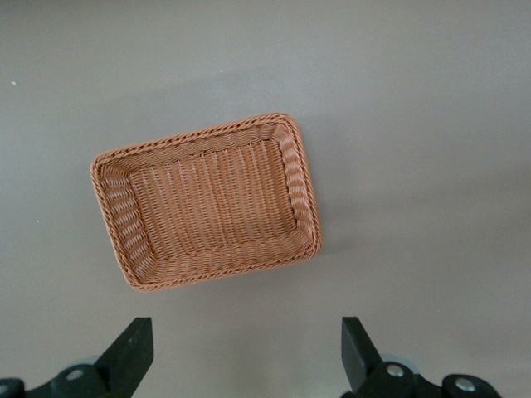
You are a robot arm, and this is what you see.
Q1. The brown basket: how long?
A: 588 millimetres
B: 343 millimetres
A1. B

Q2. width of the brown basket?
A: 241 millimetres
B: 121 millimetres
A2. A

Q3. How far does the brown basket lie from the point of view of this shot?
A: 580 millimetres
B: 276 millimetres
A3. A

